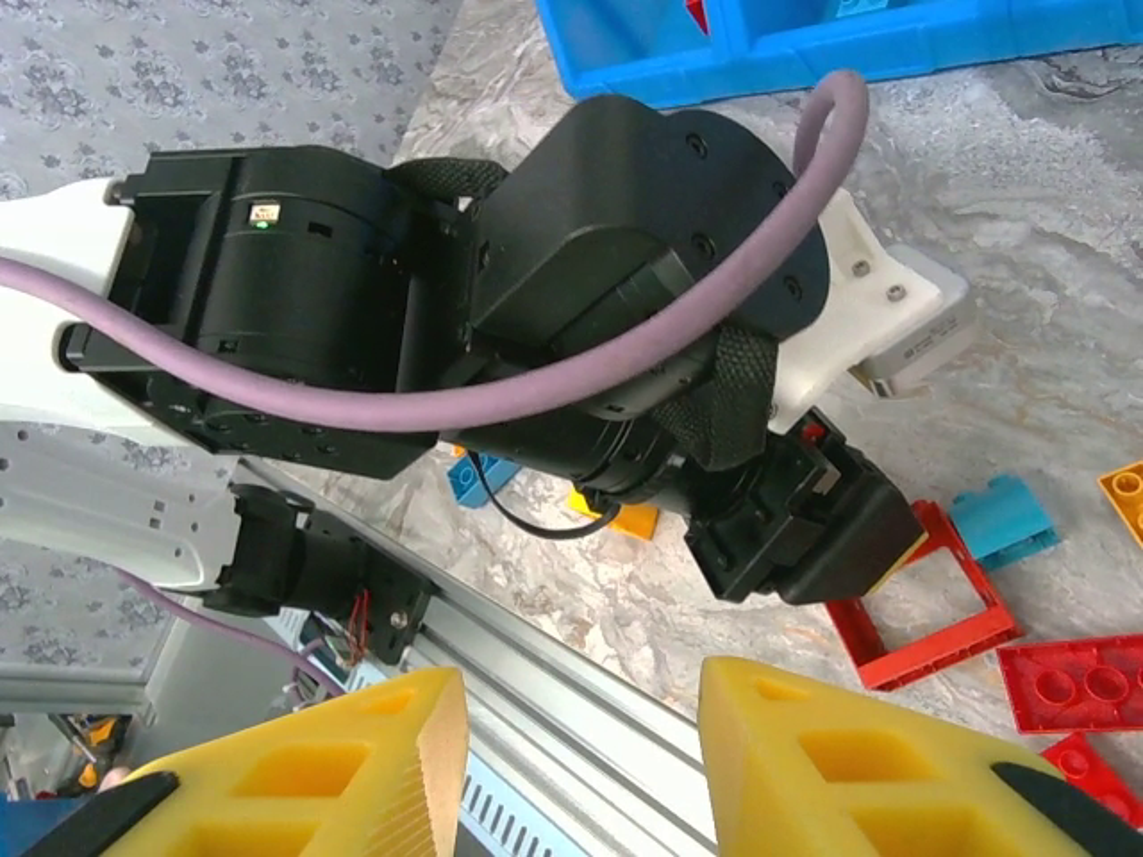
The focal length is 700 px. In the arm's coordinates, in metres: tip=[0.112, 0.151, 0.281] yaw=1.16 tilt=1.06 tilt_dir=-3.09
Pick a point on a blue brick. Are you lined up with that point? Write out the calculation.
Blue brick: at (1002, 522)
Where the gripper would land, going straight down: (993, 737)
Gap right in the image ≈ 0.028 m
Gap up in the image ≈ 0.078 m
Image right, in the arm's axes = (cos(yaw), sin(yaw)) = (cos(1.16), sin(1.16)) = (0.399, 0.917)
Image up, in the arm's axes = (-sin(yaw), cos(yaw)) = (-0.917, 0.399)
Move = gap right × image right + gap up × image up = 0.028 × (0.399, 0.917) + 0.078 × (-0.917, 0.399) = (-0.060, 0.057) m
Target = tip + move = (0.112, 0.151) + (-0.060, 0.057) = (0.052, 0.208) m
Length of the move = √((-0.060)² + 0.057²) = 0.083 m
Lined up (within 0.02 m)? 0.083 ≥ 0.02, so no
